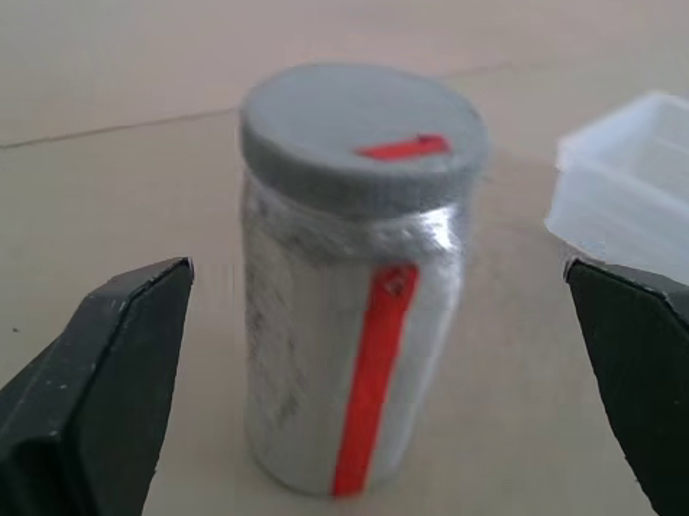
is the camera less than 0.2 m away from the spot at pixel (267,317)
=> Yep
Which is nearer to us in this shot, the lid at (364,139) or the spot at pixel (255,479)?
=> The lid at (364,139)
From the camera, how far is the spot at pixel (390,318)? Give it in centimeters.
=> Around 11.1 cm
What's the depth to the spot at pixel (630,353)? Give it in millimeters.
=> Around 85 mm
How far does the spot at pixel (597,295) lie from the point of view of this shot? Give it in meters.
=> Around 0.096 m
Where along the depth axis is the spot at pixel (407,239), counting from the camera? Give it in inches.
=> Around 4.0 in
